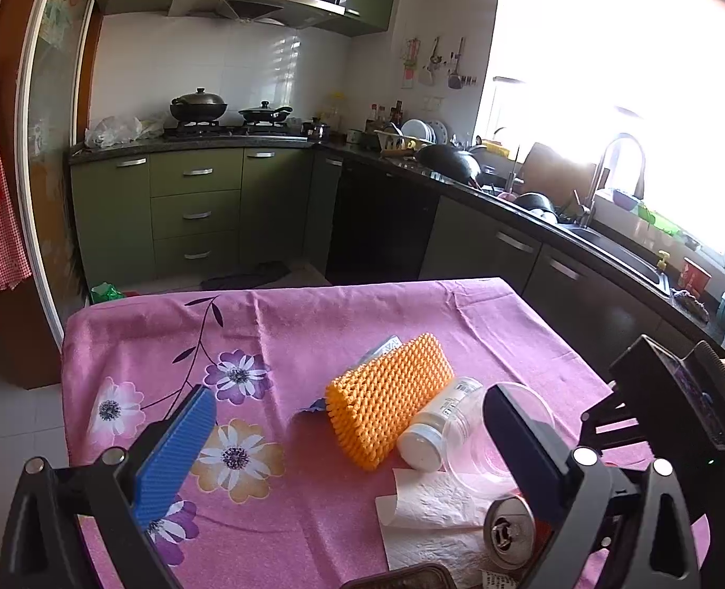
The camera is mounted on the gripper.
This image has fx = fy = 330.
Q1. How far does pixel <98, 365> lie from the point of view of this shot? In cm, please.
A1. Around 23.0 centimetres

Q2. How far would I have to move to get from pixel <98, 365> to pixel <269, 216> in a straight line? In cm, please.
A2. Around 151.8 centimetres

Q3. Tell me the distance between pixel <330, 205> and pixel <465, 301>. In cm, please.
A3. Around 125.1 centimetres

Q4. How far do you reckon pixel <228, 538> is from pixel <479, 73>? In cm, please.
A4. Around 185.5 centimetres

